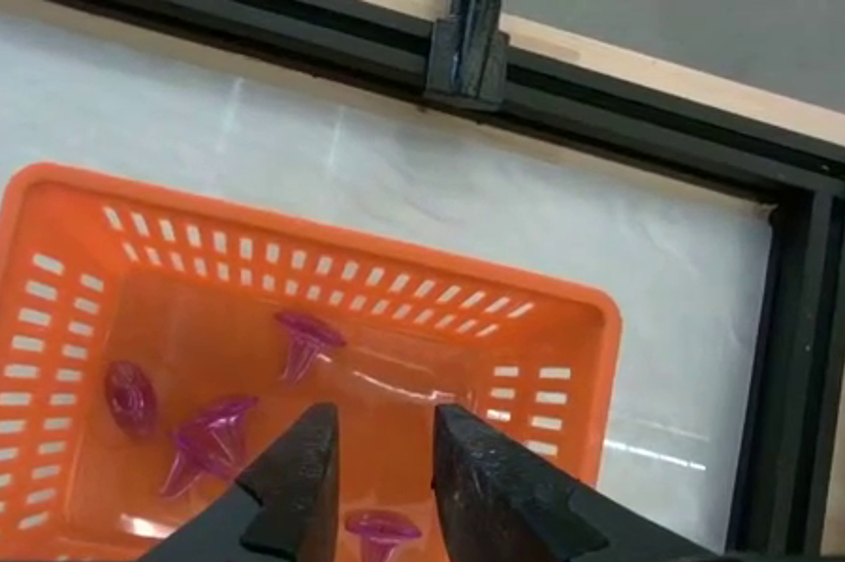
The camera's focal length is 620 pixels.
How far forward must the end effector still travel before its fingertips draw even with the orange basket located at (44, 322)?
I'd say 2.2 inches.

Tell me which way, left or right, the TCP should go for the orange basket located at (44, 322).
My answer: left.

